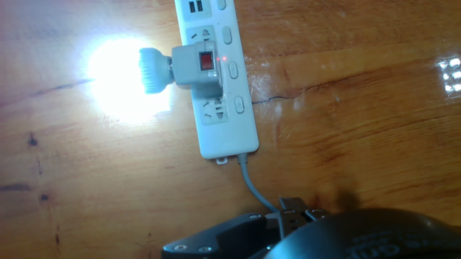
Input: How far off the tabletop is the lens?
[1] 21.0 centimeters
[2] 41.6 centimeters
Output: [2]
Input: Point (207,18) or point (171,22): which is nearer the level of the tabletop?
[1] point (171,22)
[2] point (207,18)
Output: [1]
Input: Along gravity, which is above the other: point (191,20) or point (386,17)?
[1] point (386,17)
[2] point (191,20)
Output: [2]
